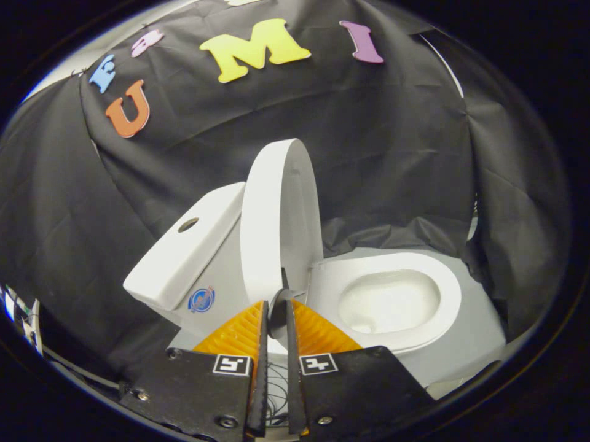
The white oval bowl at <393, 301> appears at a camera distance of 522 mm.
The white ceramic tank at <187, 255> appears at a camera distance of 254 mm.
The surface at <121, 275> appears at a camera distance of 778 mm.
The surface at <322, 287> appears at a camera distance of 492 mm.
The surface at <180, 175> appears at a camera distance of 865 mm.
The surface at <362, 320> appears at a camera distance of 572 mm.
